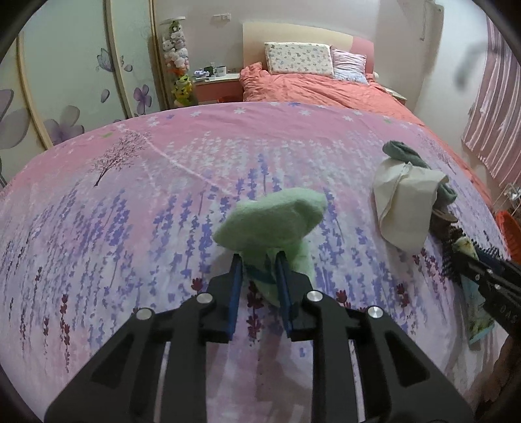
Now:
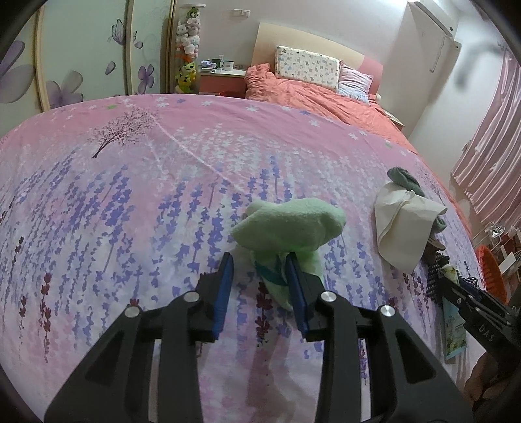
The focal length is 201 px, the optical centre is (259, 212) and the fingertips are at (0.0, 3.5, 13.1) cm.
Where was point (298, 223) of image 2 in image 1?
[272, 217]
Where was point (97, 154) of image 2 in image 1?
[98, 182]
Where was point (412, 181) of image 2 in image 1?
[411, 153]
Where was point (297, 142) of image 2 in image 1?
[286, 135]
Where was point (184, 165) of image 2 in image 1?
[175, 179]
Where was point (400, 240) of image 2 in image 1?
[402, 219]
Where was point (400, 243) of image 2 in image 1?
[402, 222]
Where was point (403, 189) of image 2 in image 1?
[402, 163]
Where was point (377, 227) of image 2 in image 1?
[377, 208]
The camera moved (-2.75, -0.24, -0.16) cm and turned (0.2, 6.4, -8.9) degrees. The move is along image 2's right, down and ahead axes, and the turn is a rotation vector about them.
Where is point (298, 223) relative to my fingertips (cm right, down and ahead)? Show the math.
Same point in image 1: (272, 217)
Lens distortion: small
Without the rotation = (272, 217) rotated by (-0.2, -6.4, 8.9) degrees = (249, 218)
Shift in x = 249 - 298 = -49 px
Pixels from centre = 249 - 259 = -10 px
Depth = (focal length * move right - pixels from centre * move ahead) / shift = (201 * (-2.75) - (-10) * (-0.16)) / (-49) = (-552.75 - 1.6) / (-49) = -554.35 / (-49) = 11.3 cm
Right of the camera = (x - centre x) * depth / focal length = (298 - 259) * 11.3 / 201 = 2.2 cm
Down from the camera = (y - centre y) * depth / focal length = (223 - 212) * 11.3 / 201 = 0.6 cm
From the fingertips = (right, down, depth) - fingertips = (2.2, 0.6, 11.3) - (0.0, 3.5, 13.1) = (2.2, -2.9, -1.8) cm
Between the fingers? no
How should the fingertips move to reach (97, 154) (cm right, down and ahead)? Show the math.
Same point in image 1: (98, 182)
Lens distortion: large, but it mostly cancels out here
Without the rotation = (98, 182) rotated by (-0.2, -6.4, 8.9) degrees = (65, 151)
Shift in x = 65 - 97 = -32 px
Pixels from centre = 65 - 259 = -194 px
Depth = (focal length * move right - pixels from centre * move ahead) / shift = (201 * (-2.75) - (-194) * (-0.16)) / (-32) = (-552.75 - 31.04) / (-32) = -583.79 / (-32) = 18.2 cm
Right of the camera: about -20.2 cm
Down from the camera: about -7.3 cm
From the fingertips = (right, down, depth) - fingertips = (-20.2, -7.3, 18.2) - (0.0, 3.5, 13.1) = (-20.2, -10.8, 5.1) cm
Between the fingers? no
